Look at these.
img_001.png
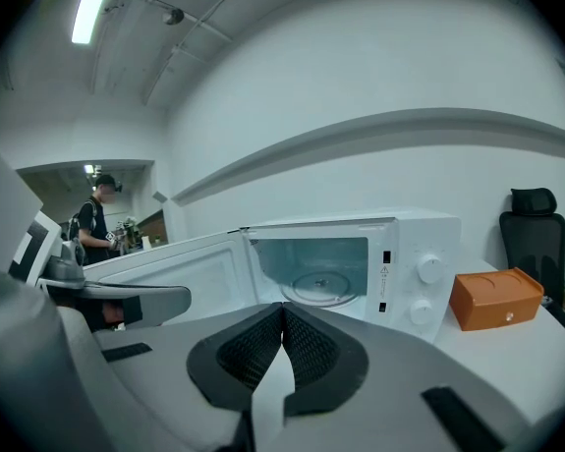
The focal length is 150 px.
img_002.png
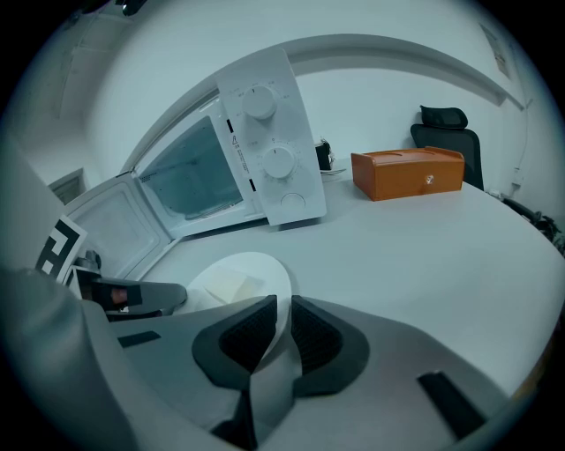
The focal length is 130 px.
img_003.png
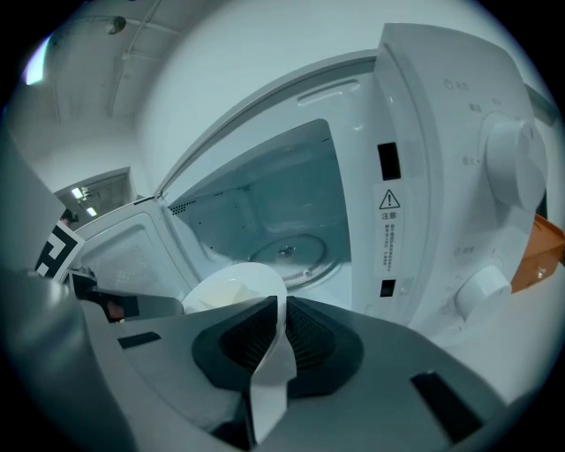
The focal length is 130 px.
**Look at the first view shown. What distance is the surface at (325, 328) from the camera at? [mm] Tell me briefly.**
It's about 71 millimetres away.

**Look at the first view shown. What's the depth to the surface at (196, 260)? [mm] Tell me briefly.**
286 millimetres from the camera.

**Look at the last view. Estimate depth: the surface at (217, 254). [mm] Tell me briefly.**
I'd say 312 millimetres.

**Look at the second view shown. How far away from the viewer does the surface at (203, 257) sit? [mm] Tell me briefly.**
Maybe 238 millimetres.

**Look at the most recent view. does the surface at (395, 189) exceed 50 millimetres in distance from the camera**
Yes

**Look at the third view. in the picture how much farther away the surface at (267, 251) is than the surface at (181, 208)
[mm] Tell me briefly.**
The gap is 101 millimetres.

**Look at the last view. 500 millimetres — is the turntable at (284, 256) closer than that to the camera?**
Yes

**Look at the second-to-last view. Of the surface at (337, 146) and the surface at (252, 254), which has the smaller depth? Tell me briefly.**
Closer: the surface at (252, 254)

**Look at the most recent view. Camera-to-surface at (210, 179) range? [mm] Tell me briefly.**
Its depth is about 141 millimetres.

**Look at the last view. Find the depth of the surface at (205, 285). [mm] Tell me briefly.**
Roughly 154 millimetres from the viewpoint.

